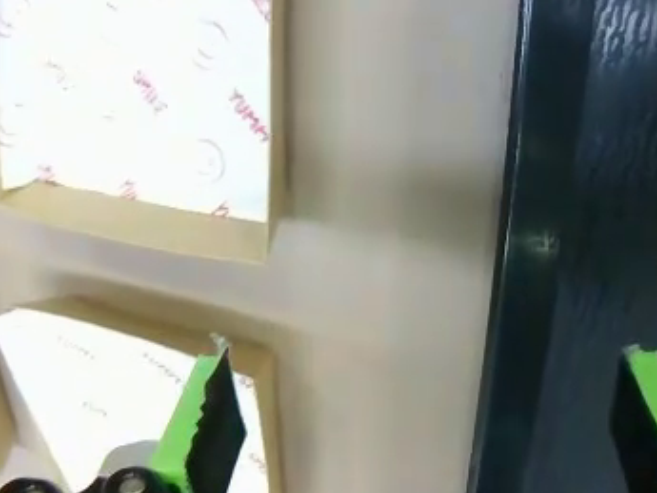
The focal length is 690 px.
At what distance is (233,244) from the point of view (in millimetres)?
252

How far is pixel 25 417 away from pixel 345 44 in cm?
29.9

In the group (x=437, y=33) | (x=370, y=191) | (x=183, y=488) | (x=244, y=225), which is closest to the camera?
(x=183, y=488)

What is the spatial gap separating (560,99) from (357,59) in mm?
68

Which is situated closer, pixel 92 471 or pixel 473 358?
pixel 473 358

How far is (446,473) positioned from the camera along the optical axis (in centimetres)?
27.4

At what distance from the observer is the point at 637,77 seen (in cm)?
18.0

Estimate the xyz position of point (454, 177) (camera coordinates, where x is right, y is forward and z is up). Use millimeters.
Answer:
(41, 221, 22)

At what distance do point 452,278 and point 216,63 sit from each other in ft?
0.368

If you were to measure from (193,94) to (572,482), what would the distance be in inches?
8.07

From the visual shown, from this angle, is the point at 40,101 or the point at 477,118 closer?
the point at 477,118

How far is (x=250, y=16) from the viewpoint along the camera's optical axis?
0.737 feet

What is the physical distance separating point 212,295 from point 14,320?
9.5cm

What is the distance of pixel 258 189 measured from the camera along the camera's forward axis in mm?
251

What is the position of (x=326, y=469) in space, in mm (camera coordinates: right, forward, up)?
(-2, 298, -99)

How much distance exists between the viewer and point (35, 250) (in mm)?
314

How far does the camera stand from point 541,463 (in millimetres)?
247

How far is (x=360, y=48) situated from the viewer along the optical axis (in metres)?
0.215

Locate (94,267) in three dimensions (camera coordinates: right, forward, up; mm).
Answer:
(-106, 302, -11)

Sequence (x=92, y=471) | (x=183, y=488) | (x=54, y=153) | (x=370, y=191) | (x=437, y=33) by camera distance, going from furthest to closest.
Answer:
(x=92, y=471) > (x=54, y=153) > (x=370, y=191) > (x=437, y=33) > (x=183, y=488)

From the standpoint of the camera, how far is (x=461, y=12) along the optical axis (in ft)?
0.650

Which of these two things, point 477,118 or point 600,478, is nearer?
point 477,118

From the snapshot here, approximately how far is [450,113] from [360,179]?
0.130 feet
